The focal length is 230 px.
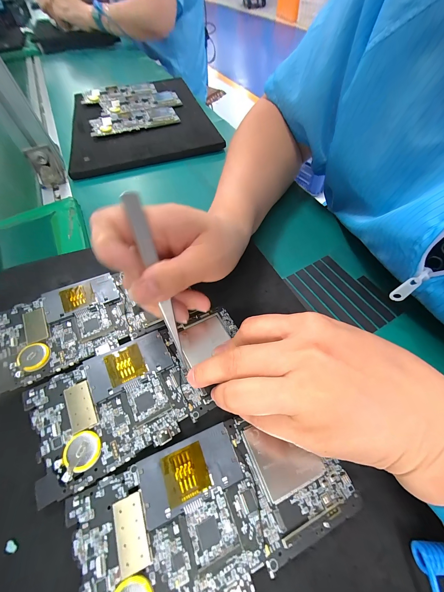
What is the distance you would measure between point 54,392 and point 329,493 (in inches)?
7.45

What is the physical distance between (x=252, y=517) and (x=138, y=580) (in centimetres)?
6.2

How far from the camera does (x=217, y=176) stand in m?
0.385

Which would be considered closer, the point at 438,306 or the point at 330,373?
the point at 330,373

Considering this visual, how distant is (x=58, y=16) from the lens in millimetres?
642

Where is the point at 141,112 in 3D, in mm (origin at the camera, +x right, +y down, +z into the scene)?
(-150, -339, 429)

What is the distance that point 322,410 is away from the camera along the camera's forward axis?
111 millimetres

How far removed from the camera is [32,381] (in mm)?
162

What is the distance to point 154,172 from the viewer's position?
36.3cm

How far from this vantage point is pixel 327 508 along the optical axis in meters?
0.136

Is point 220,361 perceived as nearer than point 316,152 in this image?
Yes

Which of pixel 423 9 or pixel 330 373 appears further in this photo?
pixel 423 9

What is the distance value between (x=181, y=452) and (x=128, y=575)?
5.4cm

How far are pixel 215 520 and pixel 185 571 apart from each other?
0.024 metres

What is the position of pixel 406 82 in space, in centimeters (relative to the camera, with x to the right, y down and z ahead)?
(12.8, -14.8, 16.1)

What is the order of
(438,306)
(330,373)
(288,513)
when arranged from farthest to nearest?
(438,306), (288,513), (330,373)

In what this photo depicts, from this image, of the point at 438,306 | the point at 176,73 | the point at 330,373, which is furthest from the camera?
the point at 176,73

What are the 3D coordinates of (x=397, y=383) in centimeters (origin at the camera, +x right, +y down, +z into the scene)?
(8.6, 4.3, 11.3)

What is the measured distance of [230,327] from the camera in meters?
0.203

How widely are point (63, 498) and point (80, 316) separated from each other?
0.120m

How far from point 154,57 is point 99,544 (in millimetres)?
1141

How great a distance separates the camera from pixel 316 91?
22.1 cm

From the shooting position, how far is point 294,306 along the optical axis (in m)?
0.216
